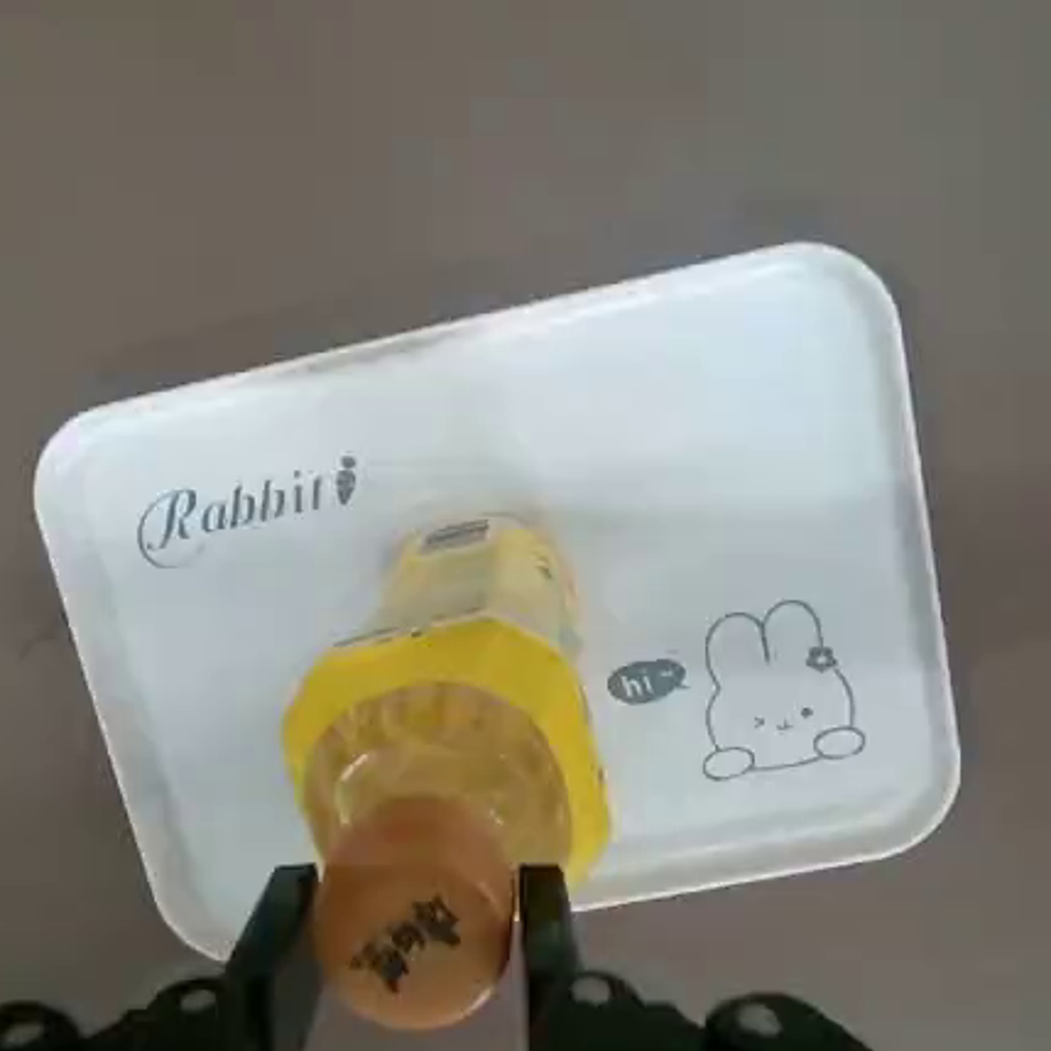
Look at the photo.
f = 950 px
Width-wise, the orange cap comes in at 2.8 centimetres.
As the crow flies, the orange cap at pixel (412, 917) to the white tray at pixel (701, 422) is 23.7 centimetres.
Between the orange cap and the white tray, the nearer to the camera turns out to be the orange cap.
